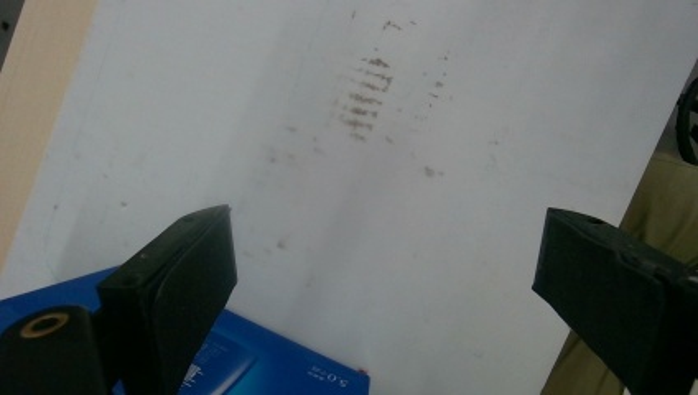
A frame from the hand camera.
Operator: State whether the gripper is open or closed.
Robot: The gripper is open.
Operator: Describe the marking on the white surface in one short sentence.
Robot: It has brownish scuff marks, including a row of short parallel streaks.
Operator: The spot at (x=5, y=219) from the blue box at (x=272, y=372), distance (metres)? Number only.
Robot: 0.325
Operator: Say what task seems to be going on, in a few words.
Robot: Possibly reaching for a blue item
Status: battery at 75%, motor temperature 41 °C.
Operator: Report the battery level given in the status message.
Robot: 75%
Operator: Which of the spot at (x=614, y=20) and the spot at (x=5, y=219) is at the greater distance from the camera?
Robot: spot at (x=5, y=219)
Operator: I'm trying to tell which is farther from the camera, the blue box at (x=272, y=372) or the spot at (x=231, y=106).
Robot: spot at (x=231, y=106)
